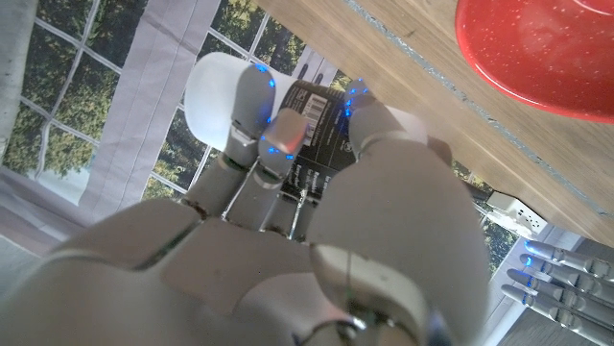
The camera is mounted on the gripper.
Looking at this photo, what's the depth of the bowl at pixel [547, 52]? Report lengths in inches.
6.9 in

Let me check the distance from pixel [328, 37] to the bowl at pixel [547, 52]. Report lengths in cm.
36.8 cm

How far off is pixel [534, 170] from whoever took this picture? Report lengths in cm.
41.2 cm

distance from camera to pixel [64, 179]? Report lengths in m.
0.616 m

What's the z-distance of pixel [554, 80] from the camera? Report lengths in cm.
17.8 cm

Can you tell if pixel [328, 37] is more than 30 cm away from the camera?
Yep

